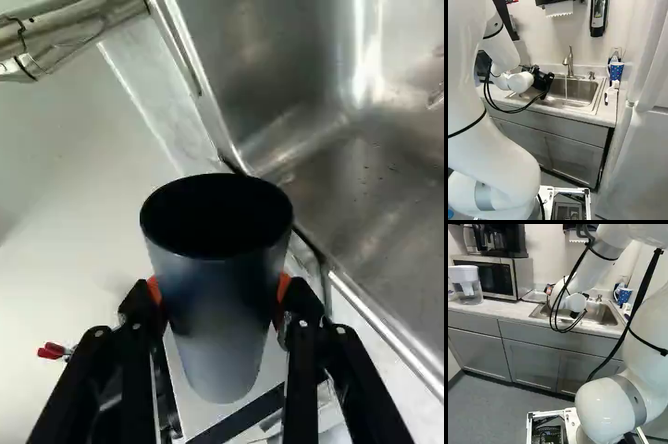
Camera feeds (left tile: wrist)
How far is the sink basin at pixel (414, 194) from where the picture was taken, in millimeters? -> 238 millimeters
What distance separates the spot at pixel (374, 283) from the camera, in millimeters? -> 206 millimeters
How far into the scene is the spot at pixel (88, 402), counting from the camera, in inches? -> 3.6 inches
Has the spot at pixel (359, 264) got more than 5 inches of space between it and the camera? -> yes
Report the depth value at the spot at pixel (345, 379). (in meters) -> 0.105 meters
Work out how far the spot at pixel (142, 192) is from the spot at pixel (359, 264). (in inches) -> 17.5 inches
